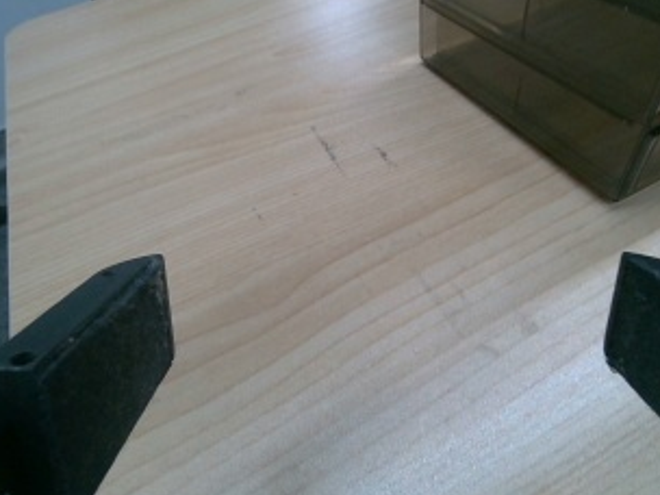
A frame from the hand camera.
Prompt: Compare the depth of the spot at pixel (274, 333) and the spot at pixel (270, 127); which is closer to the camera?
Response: the spot at pixel (274, 333)

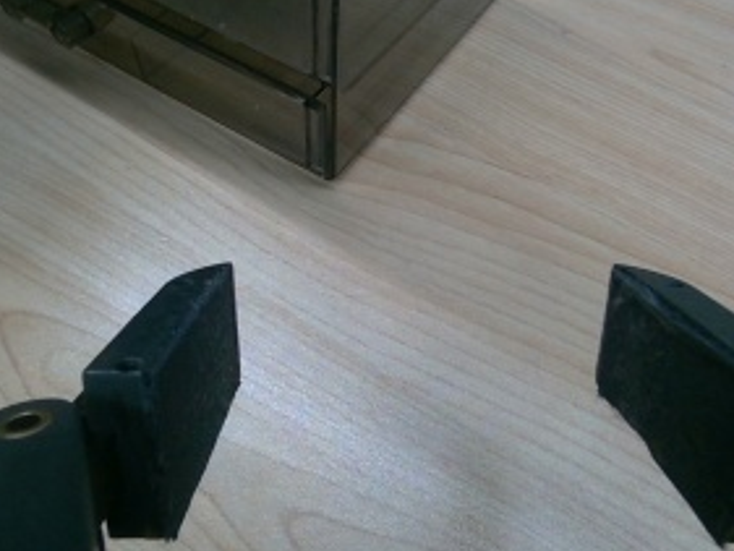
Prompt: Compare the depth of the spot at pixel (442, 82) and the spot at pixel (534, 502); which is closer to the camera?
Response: the spot at pixel (534, 502)

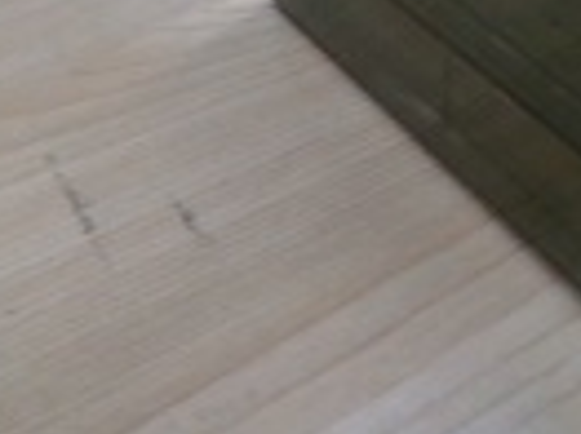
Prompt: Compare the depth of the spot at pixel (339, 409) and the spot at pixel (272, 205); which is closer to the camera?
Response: the spot at pixel (339, 409)

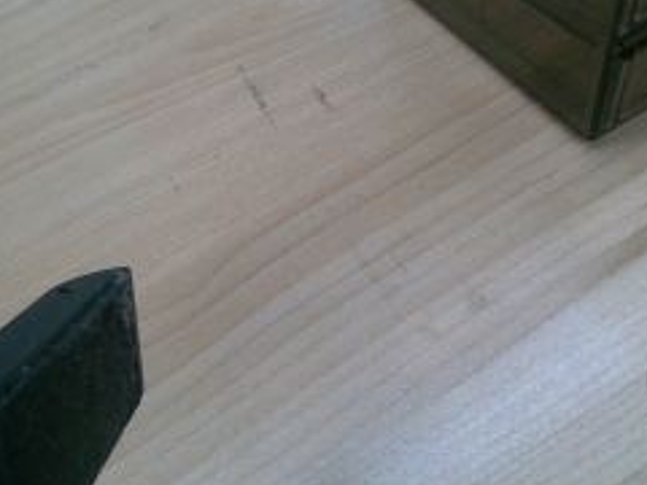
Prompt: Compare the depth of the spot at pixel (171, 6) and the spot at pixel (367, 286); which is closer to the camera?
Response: the spot at pixel (367, 286)

